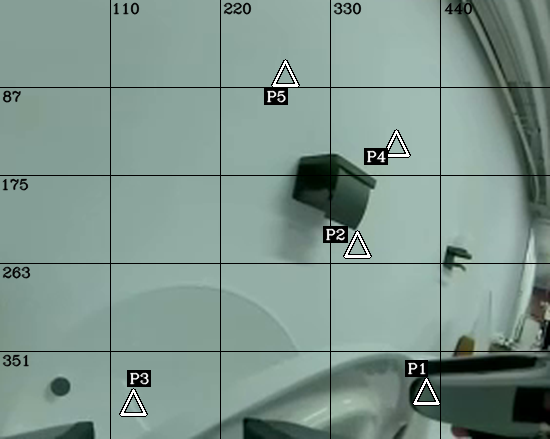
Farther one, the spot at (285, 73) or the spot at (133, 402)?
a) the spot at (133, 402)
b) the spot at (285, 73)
b) the spot at (285, 73)
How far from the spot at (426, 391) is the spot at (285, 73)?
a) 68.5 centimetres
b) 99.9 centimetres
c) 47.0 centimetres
a) 68.5 centimetres
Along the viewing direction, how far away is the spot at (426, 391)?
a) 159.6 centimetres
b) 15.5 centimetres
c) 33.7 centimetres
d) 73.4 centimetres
b) 15.5 centimetres
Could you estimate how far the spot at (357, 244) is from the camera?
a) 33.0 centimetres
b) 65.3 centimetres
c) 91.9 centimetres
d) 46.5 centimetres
c) 91.9 centimetres
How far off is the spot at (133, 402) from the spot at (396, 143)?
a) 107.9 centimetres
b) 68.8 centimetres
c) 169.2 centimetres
a) 107.9 centimetres
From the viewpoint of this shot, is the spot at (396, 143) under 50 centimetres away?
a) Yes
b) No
b) No
